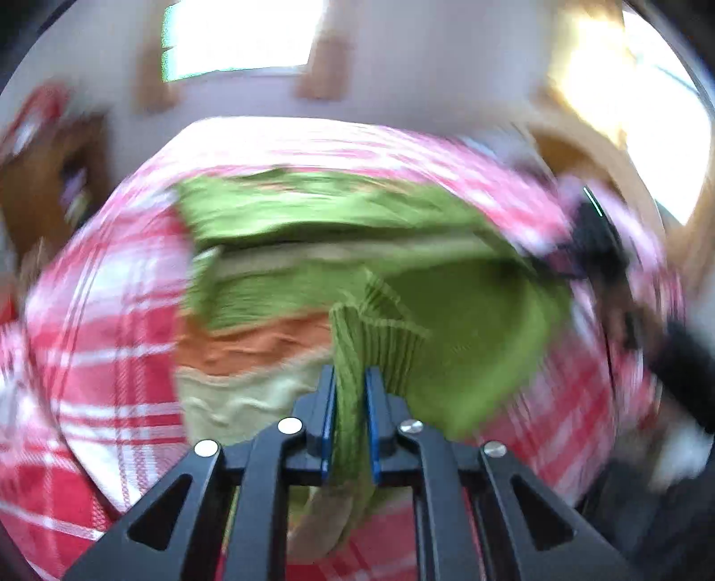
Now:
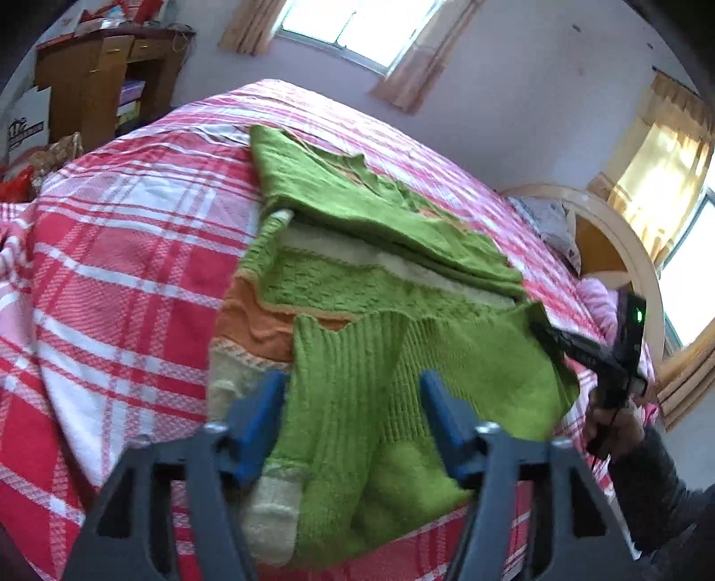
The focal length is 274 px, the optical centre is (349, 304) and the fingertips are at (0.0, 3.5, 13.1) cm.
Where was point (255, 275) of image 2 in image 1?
[194, 311]
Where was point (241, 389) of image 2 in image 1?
[209, 404]
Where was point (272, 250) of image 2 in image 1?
[206, 286]
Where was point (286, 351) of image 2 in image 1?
[237, 364]
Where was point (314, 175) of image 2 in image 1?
[236, 204]
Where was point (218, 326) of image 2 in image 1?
[176, 361]
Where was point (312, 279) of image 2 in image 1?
[249, 297]
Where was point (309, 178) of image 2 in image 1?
[230, 210]
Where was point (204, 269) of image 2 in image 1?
[161, 322]
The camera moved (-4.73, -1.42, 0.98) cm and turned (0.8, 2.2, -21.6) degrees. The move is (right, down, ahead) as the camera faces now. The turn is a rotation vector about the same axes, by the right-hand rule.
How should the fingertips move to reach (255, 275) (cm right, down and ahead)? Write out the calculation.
Match in image 1: (194, 311)
Lens distortion: too large to triangulate
Estimated depth: about 13.2 cm
Right of the camera: about -4.7 cm
Down from the camera: about -1.5 cm
From the fingertips = (right, down, depth) - fingertips = (-4.7, -1.5, 13.2) - (0.0, 3.5, 13.1) = (-4.7, -5.0, 0.1) cm
Between the fingers? no
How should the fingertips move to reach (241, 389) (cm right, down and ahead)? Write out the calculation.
Match in image 1: (209, 404)
Lens distortion: too large to triangulate
Estimated depth: about 11.1 cm
Right of the camera: about -4.8 cm
Down from the camera: about 3.8 cm
From the fingertips = (right, down, depth) - fingertips = (-4.8, 3.8, 11.1) - (0.0, 3.5, 13.1) = (-4.8, 0.3, -2.0) cm
Between the fingers? maybe
